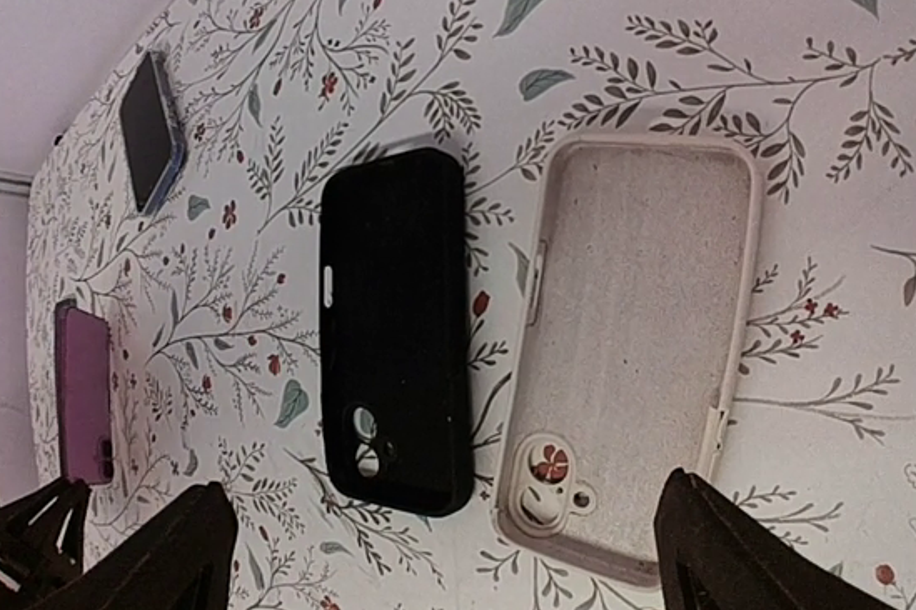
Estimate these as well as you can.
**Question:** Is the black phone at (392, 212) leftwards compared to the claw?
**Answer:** yes

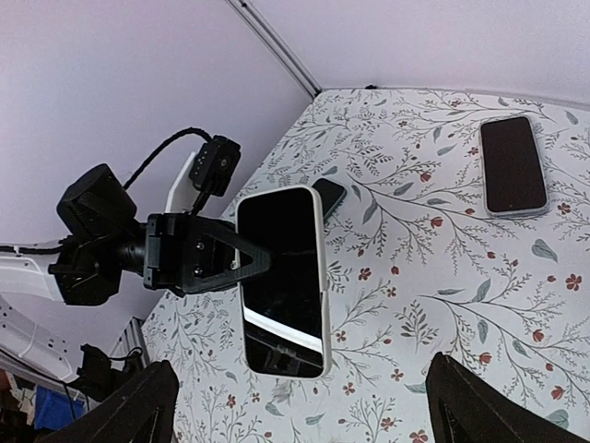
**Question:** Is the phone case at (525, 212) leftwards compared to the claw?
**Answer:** no

